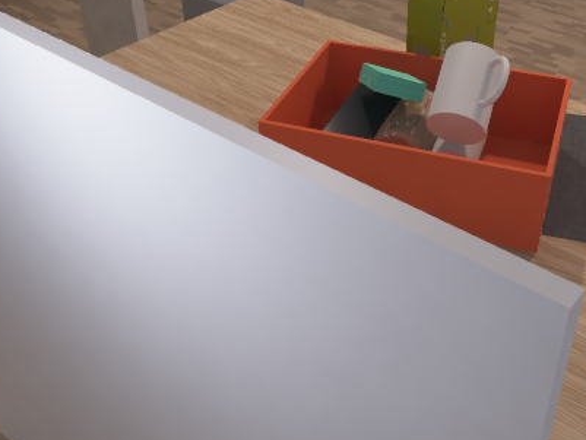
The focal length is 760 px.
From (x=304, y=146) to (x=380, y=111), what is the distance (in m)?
0.153

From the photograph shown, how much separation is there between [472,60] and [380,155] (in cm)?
17.9

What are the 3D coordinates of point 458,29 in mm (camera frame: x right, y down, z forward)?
(255, -293, 1130)

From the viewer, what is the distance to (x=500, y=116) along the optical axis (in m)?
1.128

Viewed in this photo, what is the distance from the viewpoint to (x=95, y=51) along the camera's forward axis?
97.32 inches

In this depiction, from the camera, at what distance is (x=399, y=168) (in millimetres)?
949

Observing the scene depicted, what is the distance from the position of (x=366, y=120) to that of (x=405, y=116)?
2.23 inches

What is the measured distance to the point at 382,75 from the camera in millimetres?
1006

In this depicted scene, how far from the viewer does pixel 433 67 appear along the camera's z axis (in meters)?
1.124

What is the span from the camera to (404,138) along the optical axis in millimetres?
1019

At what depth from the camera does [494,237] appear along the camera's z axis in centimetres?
95.5

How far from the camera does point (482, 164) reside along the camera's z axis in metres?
0.895

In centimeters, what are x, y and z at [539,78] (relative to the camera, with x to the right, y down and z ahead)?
(36.1, -20.7, 106.4)

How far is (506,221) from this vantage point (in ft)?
3.061

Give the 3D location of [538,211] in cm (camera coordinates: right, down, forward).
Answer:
(30.2, -1.0, 90.5)
